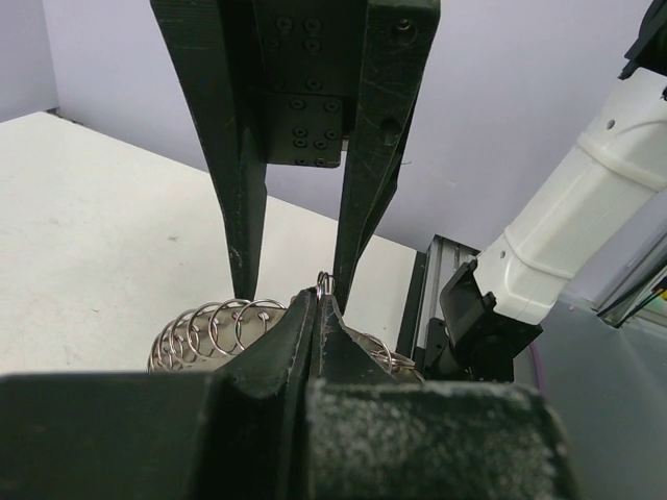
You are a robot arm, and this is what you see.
[INFO] closer to viewer the surface at (483, 456) vs the surface at (494, 163): surface at (483, 456)
[INFO] sensor-to-surface at (41, 220) distance (centimetres): 50.6
[INFO] sensor-to-surface at (144, 53) distance (centimetres): 66.3
[INFO] distance the surface at (494, 163) to the surface at (650, 39) (centimetres): 34.8
[INFO] the surface at (77, 310) depth estimate (centimetres): 41.7
[INFO] measured depth of the surface at (601, 149) (centimetres): 27.5
